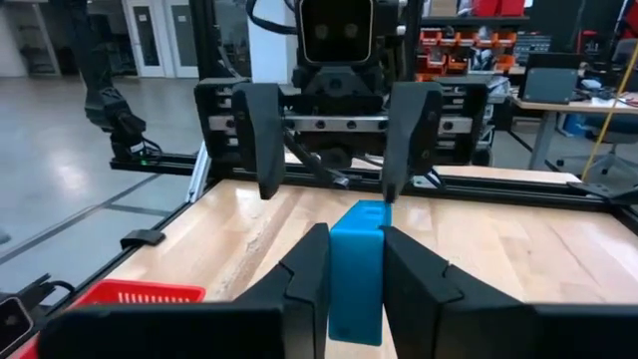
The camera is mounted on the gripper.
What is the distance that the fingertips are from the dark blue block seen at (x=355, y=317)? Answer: 1.0 in
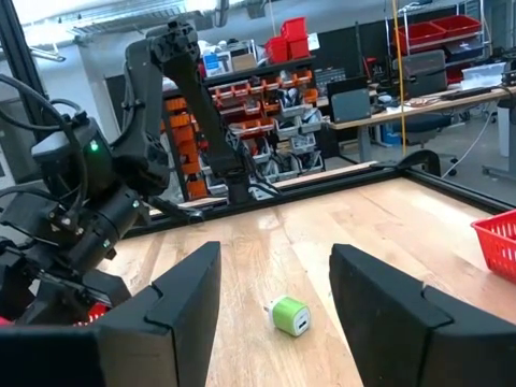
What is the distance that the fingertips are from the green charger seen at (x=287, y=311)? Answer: 10.7 in
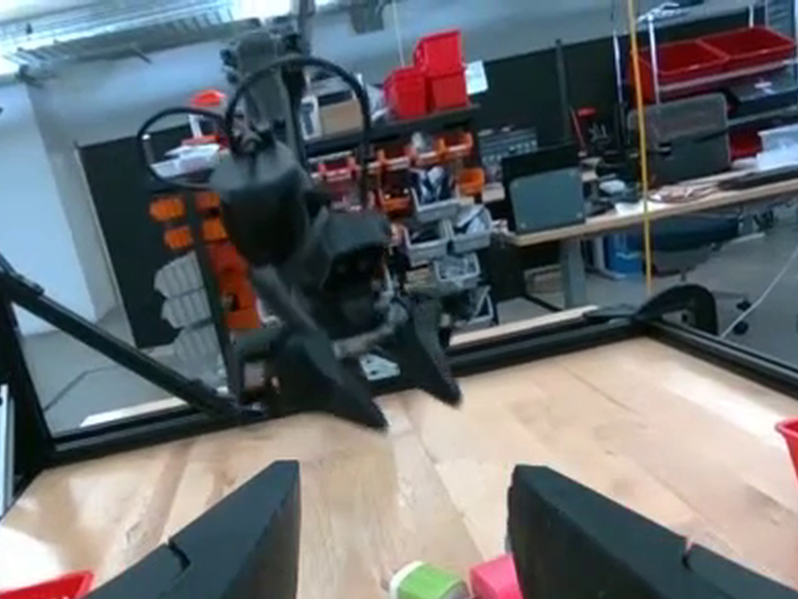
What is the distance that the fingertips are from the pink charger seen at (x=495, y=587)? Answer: 10.4 in
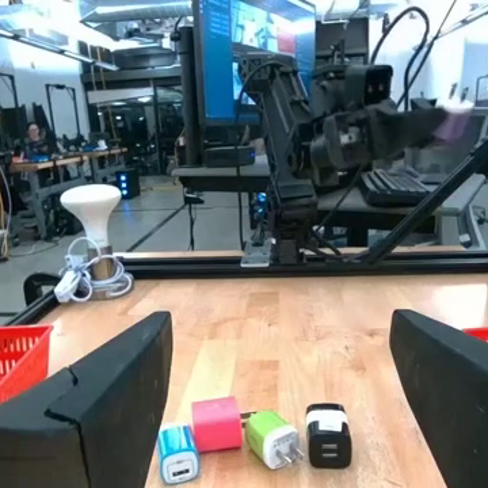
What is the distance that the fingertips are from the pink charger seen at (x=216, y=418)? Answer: 11.2 in
